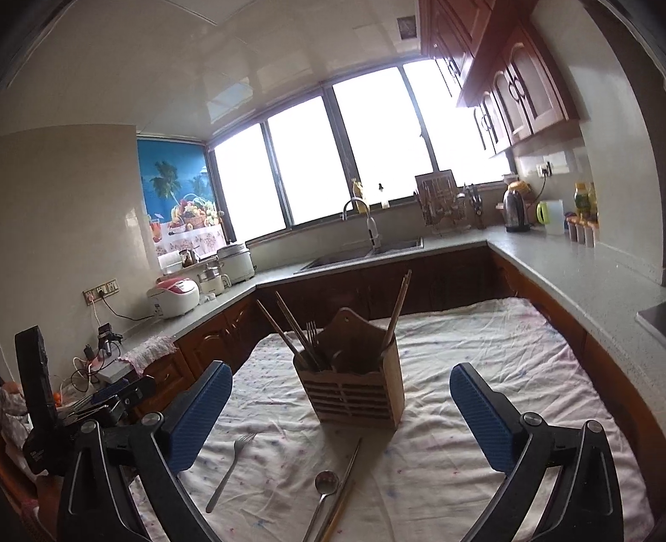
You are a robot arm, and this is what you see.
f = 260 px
What's the z-distance of the spoon at [325, 489] from the camera?
A. 1.23m
B. 0.43m
C. 0.25m
D. 0.73m
Answer: C
Is it the case that the surface at [291, 251] lies farther from the camera than the surface at [303, 373]?
A. No
B. Yes
Answer: B
Distance from camera to the surface at [405, 236] minus distance to the surface at [306, 349]: what is it?
A. 0.40m
B. 2.65m
C. 1.42m
D. 0.76m
Answer: C
How far into the scene is the surface at [313, 214], counting from the camera?
A. 4.87m
B. 2.26m
Answer: B
Tell me how far into the scene the surface at [265, 271] sits, measured from the camera.
A. 0.56m
B. 2.19m
C. 1.10m
Answer: B
From the camera's point of view, is the surface at [240, 220] more than 3.2m away?
A. Yes
B. No
Answer: B
For the log: distance between the spoon at [325, 489] and the surface at [306, 349]?
A. 0.22m
B. 0.35m
Answer: A
